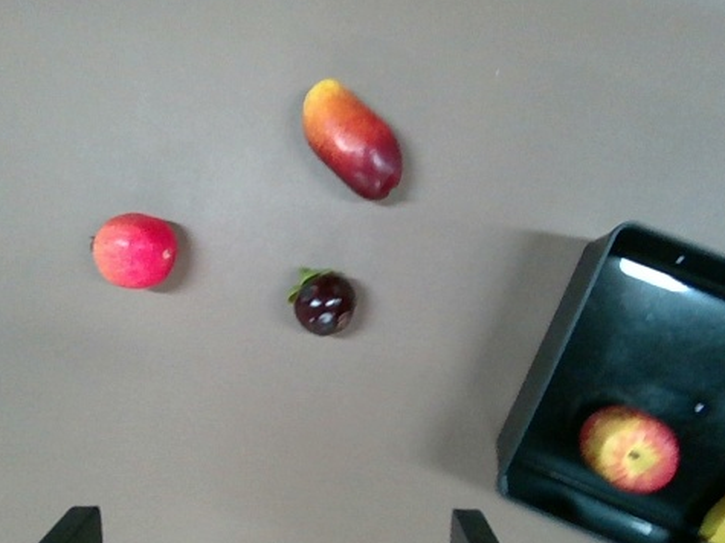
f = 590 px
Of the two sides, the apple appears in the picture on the right.
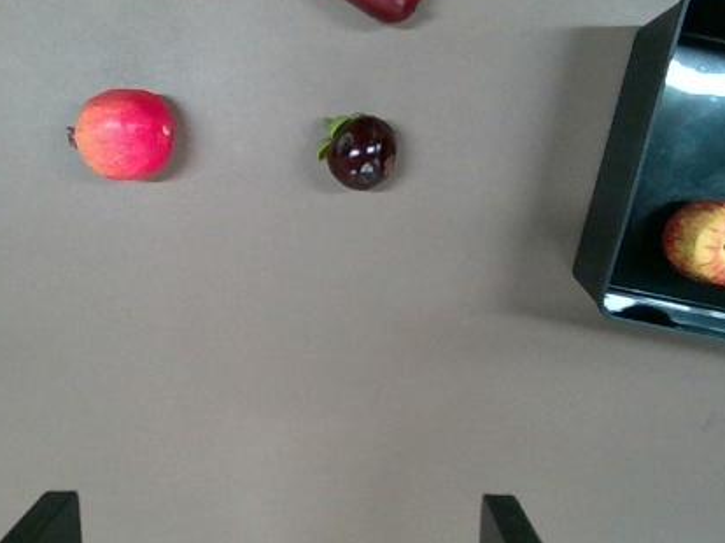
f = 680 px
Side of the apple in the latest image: right.
